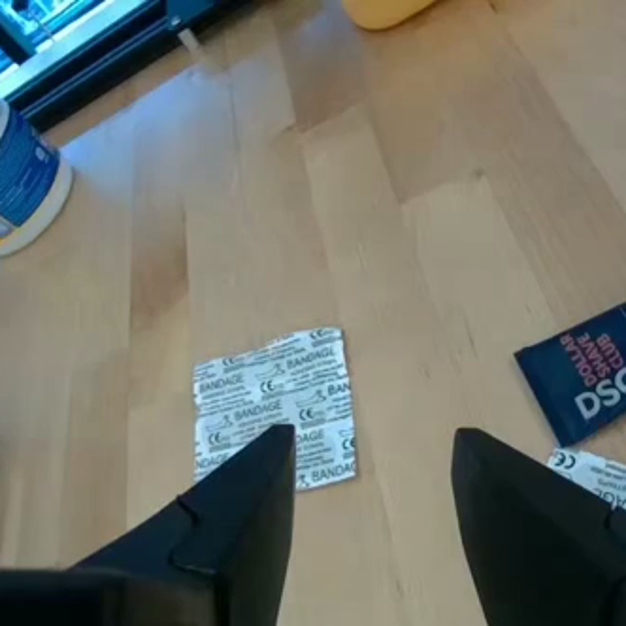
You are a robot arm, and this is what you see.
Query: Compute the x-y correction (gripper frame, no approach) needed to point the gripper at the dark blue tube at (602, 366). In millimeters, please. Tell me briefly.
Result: It's 99 mm right and 32 mm down.
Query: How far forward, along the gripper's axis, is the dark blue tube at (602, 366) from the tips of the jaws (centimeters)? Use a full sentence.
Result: To be level with the dark blue tube at (602, 366), the gripper must still advance 12.1 cm.
